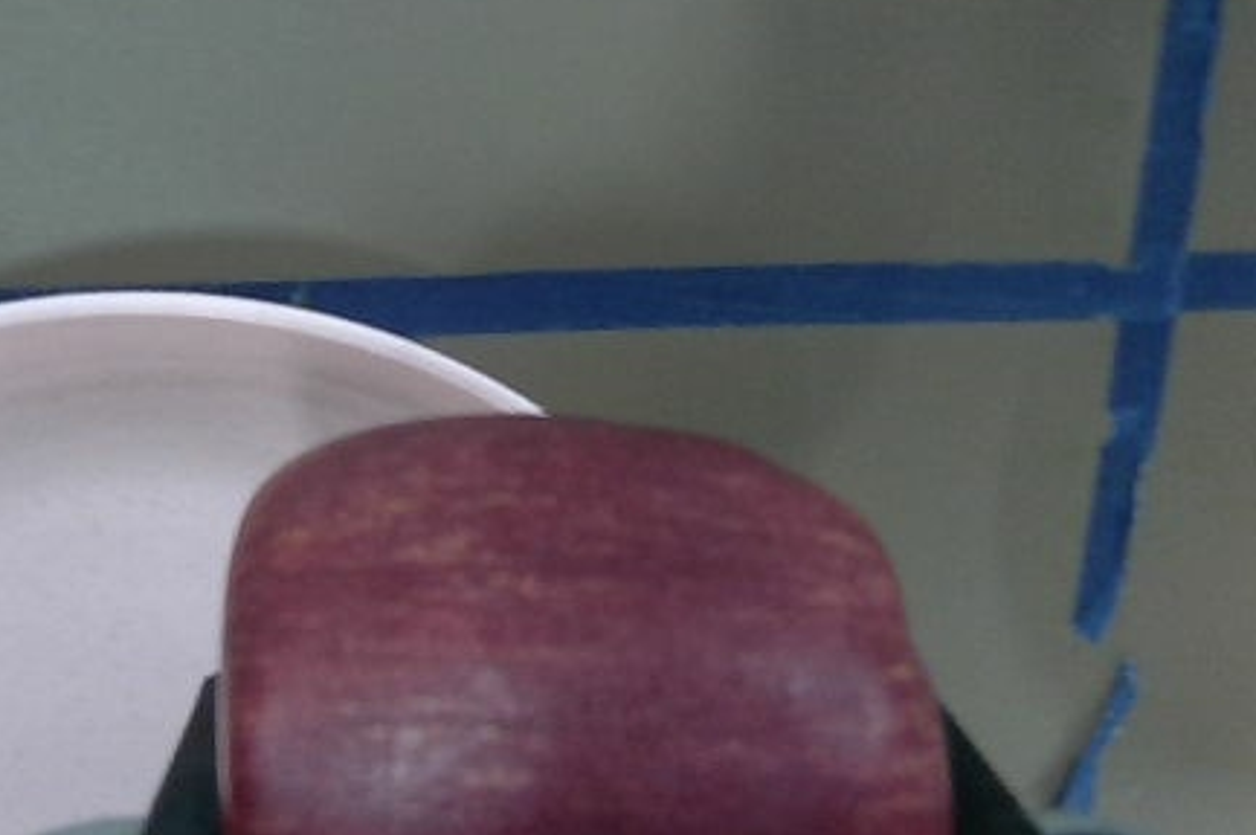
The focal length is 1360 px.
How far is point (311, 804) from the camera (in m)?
0.108
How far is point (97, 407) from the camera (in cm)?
20.2
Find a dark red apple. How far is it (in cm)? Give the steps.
Position in the image: (587, 781)
Opposite edges: (224, 766), (944, 766)
Apparent span = 944 - 224 = 720 px
True span ≈ 6.2 cm
Distance = focal length × true span / apparent span = 1360 × 6.2 / 720 = 11.7 cm
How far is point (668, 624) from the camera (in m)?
0.114
